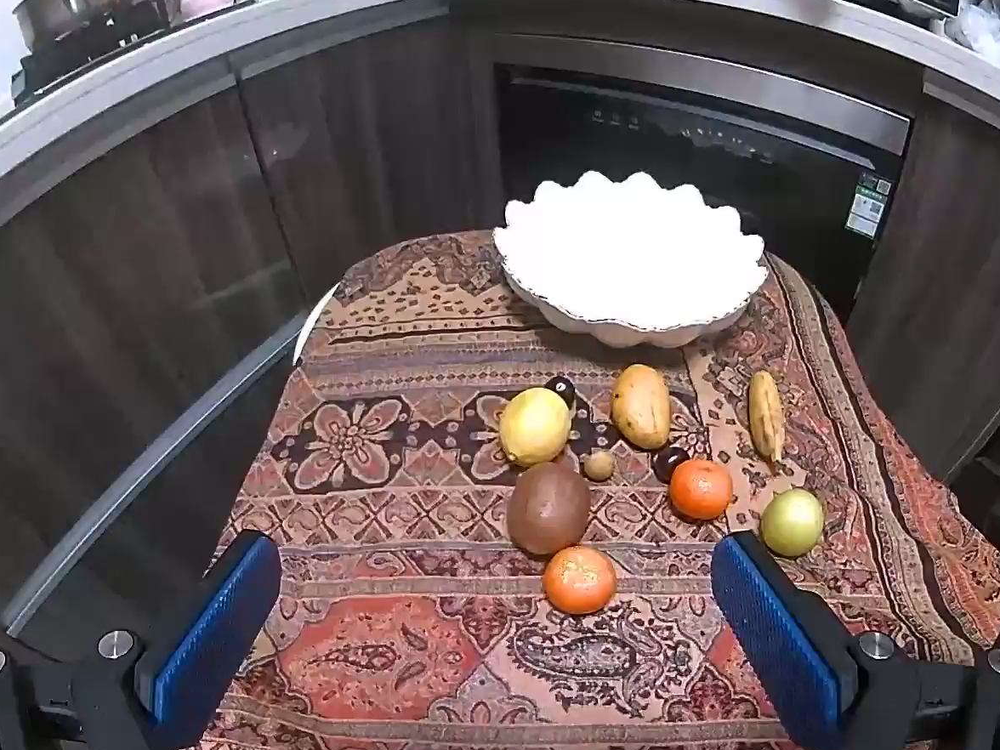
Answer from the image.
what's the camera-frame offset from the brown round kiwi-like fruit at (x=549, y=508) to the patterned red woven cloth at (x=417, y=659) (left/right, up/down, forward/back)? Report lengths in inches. left 3.4 inches, then down 3.9 inches, then back 1.1 inches
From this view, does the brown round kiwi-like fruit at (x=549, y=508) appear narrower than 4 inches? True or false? true
